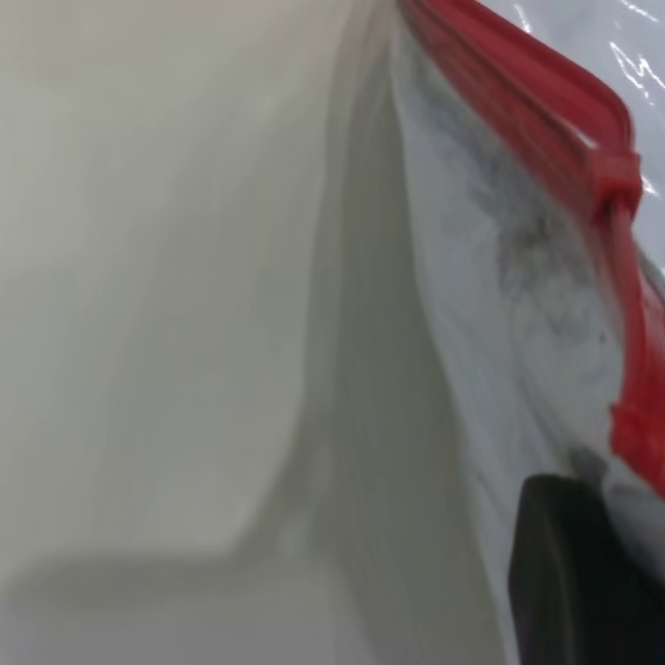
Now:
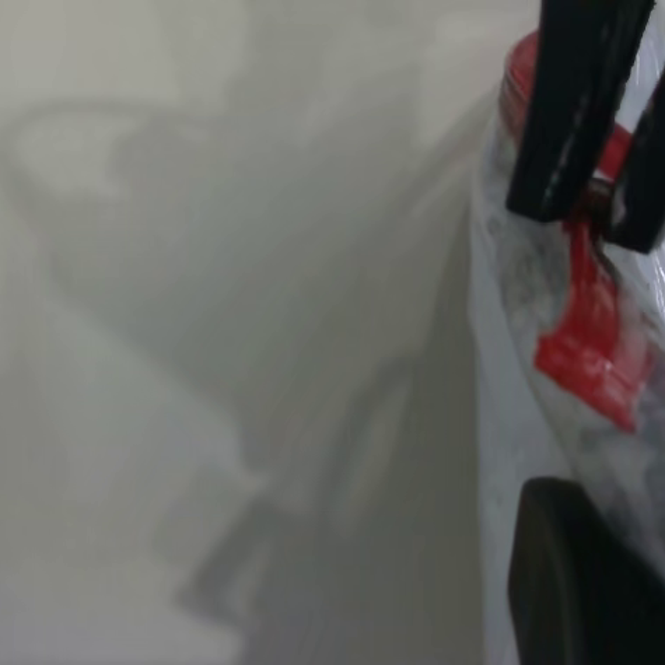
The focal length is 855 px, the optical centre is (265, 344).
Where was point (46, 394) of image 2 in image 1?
[205, 42]
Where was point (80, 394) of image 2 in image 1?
[236, 44]
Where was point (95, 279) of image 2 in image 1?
out of view
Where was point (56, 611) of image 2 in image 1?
[221, 226]
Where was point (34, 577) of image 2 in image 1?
[200, 197]
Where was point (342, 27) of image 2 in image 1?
out of view
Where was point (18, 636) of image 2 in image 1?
[189, 243]
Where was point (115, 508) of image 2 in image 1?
[270, 146]
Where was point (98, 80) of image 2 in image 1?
out of view
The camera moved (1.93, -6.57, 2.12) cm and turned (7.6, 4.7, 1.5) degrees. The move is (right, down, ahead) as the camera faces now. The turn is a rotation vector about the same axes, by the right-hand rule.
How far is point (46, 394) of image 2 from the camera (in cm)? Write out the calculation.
Match in image 1: (205, 42)
Lens distortion: small
With the camera's turn undone = (205, 42) rotated by (-7.6, -4.7, -1.5) degrees = (131, 165)
Disparity in y = 165 - 394 = -229 px
Pixels from centre = 165 - 344 = -179 px
Depth = (focal length · move down - pixels from centre · move ahead) / disparity = (855 · (-6.57) - (-179) · 2.12) / (-229) = (-5617.35 - (-379.48)) / (-229) = -5237.87 / (-229) = 22.9 cm
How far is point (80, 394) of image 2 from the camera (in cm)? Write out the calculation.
Match in image 1: (236, 44)
Lens distortion: small
With the camera's turn undone = (236, 44) rotated by (-7.6, -4.7, -1.5) degrees = (162, 167)
Disparity in y = 167 - 394 = -227 px
Pixels from centre = 167 - 344 = -177 px
Depth = (focal length · move down - pixels from centre · move ahead) / disparity = (855 · (-6.57) - (-177) · 2.12) / (-227) = (-5617.35 - (-375.24)) / (-227) = -5242.11 / (-227) = 23.1 cm
